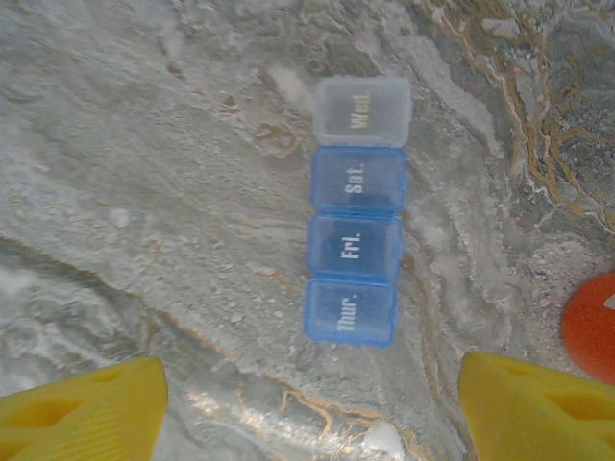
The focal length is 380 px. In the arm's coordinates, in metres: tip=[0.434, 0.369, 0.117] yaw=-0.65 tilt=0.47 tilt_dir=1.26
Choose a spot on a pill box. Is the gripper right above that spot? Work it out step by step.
Pill box: pixel (354, 250)
Where the gripper would land: (338, 311)
Offset right in the picture ≈ 0.007 m
Offset up in the picture ≈ 0.027 m
Picture right, in the arm's axes = (cos(yaw), sin(yaw)) = (cos(-0.65), sin(-0.65)) = (0.796, -0.605)
Picture up, in the arm's axes = (-sin(yaw), cos(yaw)) = (0.605, 0.796)
Move = offset right × picture right + offset up × picture up = 0.007 × (0.796, -0.605) + 0.027 × (0.605, 0.796) = (0.022, 0.017) m
New position = tip + move = (0.434, 0.369) + (0.022, 0.017) = (0.456, 0.386) m
Length of the move = √(0.022² + 0.017²) = 0.028 m
Lined up (within 0.02 m)? 0.028 ≥ 0.02, so no
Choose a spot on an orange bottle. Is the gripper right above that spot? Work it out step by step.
Orange bottle: pixel (591, 322)
Where the gripper would land: (338, 311)
Offset right in the picture ≈ 0.102 m
Offset up in the picture ≈ -0.004 m
Picture right, in the arm's axes = (cos(yaw), sin(yaw)) = (cos(-0.65), sin(-0.65)) = (0.796, -0.605)
Picture up, in the arm's axes = (-sin(yaw), cos(yaw)) = (0.605, 0.796)
Move = offset right × picture right + offset up × picture up = 0.102 × (0.796, -0.605) + (-0.004) × (0.605, 0.796) = (0.079, -0.065) m
New position = tip + move = (0.434, 0.369) + (0.079, -0.065) = (0.513, 0.304) m
Length of the move = √(0.079² + (-0.065)²) = 0.102 m
Lined up (within 0.02 m)? 0.102 ≥ 0.02, so no
